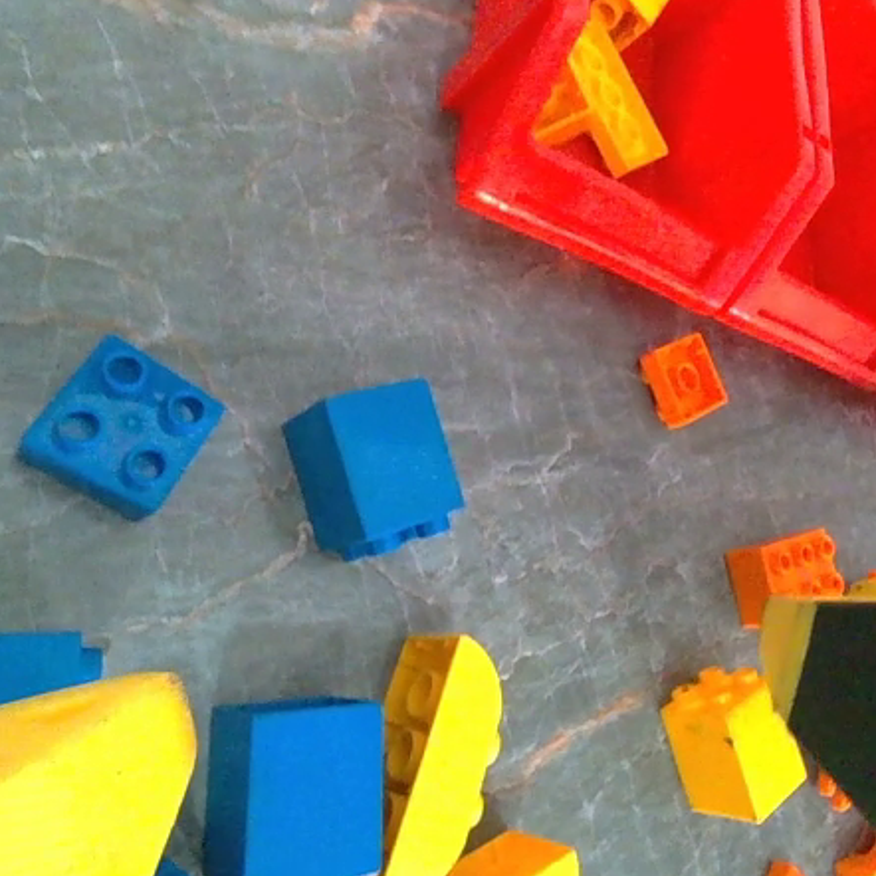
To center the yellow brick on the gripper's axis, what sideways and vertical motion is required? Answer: 5.6 cm right, 14.2 cm down.
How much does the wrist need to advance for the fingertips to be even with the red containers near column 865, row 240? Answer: 33.4 cm.
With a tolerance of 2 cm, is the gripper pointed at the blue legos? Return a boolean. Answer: False
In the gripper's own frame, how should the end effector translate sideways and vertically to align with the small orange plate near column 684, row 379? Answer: 4.9 cm right, 5.5 cm down.
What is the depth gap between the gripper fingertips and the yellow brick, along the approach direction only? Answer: 12.1 cm.
